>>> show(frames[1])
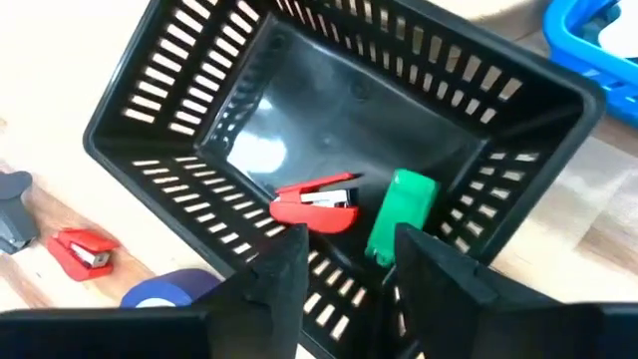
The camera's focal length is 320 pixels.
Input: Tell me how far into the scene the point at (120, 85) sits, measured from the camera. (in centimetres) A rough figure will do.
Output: 13
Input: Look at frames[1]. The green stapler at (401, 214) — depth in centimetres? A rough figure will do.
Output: 13
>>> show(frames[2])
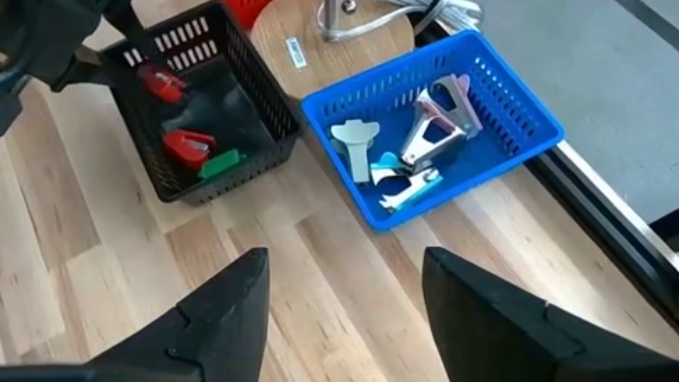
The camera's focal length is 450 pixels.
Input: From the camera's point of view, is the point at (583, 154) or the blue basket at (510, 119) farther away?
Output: point at (583, 154)
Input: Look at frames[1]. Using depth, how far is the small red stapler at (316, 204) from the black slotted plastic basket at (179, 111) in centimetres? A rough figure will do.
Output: 8
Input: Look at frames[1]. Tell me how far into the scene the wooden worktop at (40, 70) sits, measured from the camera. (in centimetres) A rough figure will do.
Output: 23
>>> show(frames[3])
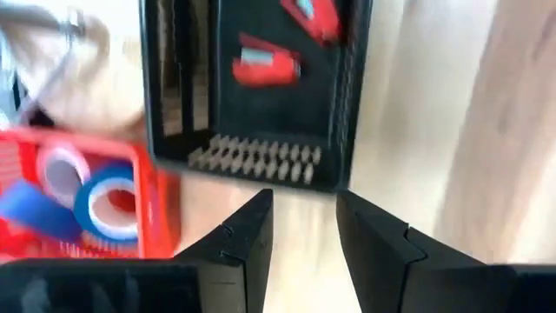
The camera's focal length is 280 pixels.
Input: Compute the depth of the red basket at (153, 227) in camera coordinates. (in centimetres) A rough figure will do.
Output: 18
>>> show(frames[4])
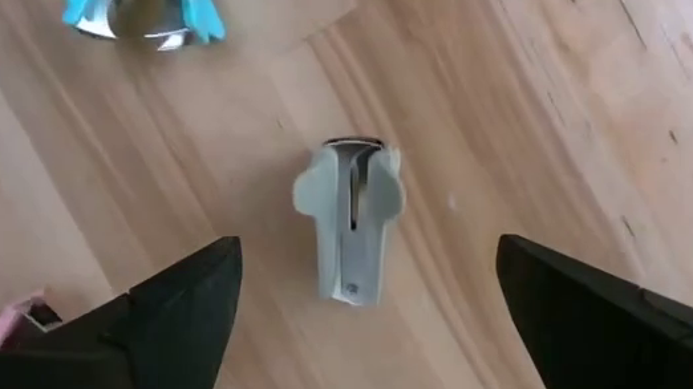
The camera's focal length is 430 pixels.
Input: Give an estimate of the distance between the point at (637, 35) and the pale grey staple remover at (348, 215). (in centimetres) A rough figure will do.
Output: 11
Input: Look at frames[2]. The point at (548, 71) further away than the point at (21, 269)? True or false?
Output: true
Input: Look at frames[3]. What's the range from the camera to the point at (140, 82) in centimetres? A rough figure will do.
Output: 17
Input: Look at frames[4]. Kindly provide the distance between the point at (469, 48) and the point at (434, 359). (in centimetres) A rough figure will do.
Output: 10
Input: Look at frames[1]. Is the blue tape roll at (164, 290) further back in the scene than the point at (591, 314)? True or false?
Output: true
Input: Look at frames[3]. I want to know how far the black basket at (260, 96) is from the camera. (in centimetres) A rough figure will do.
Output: 18
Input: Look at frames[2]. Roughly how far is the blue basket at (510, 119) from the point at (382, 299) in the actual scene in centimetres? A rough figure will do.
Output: 17
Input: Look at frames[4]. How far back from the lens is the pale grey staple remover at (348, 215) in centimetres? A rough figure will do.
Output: 13
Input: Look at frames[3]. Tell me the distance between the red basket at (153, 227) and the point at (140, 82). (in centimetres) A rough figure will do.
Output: 9
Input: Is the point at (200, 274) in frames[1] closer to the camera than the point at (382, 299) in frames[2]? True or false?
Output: true
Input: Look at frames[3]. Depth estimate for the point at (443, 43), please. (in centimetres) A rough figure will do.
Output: 15
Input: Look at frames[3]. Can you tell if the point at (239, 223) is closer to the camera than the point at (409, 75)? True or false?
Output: true
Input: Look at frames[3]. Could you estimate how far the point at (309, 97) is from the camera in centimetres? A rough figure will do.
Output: 18
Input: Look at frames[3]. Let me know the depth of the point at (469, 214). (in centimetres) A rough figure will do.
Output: 17
